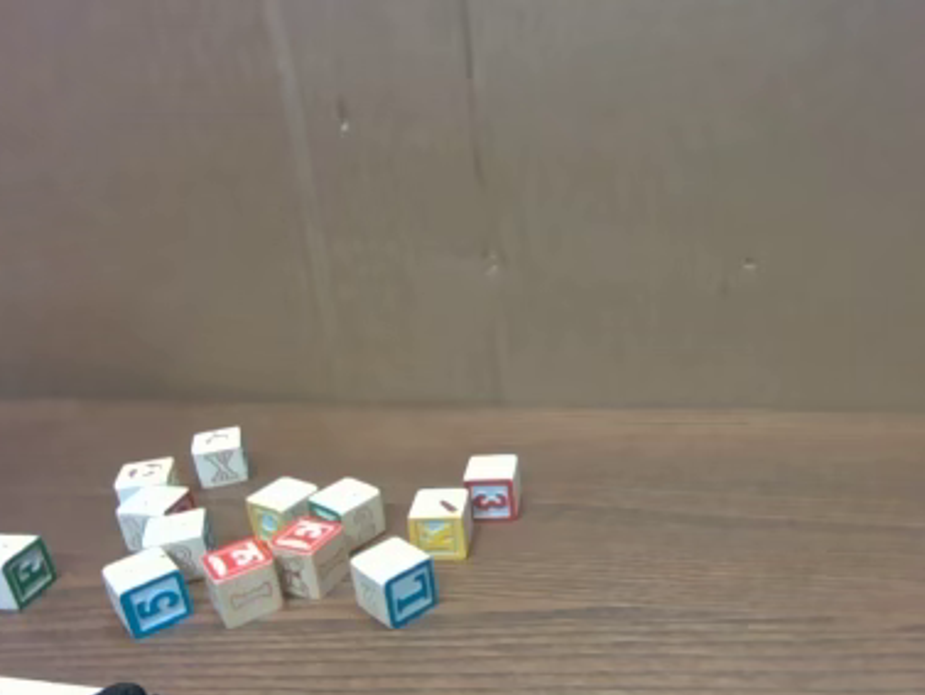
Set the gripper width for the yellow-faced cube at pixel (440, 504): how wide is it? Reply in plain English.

That'd be about 3.4 cm.

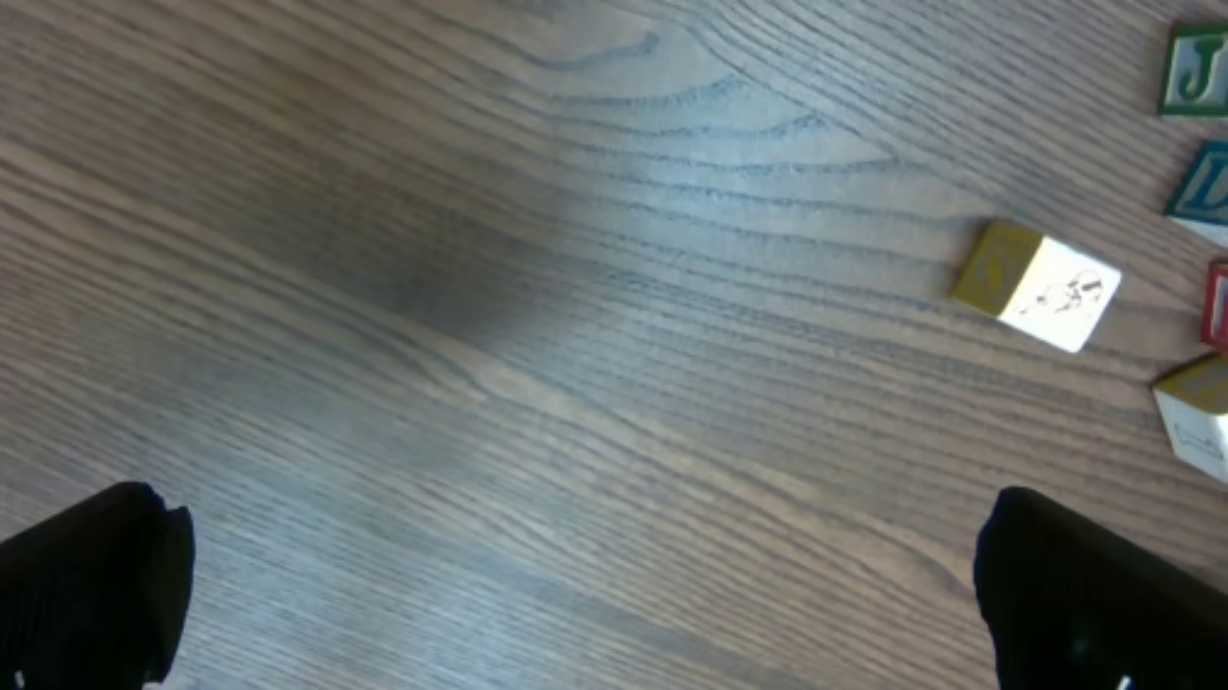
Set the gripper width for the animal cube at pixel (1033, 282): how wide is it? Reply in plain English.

That'd be about 2.9 cm.

